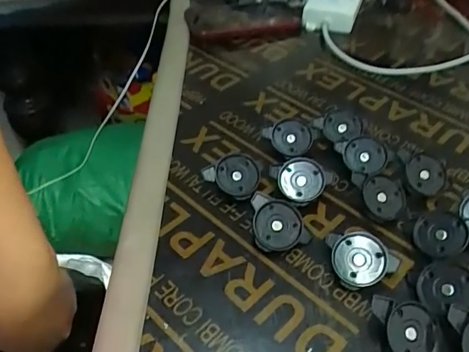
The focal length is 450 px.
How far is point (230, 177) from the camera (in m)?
0.424
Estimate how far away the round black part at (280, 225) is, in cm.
39.2
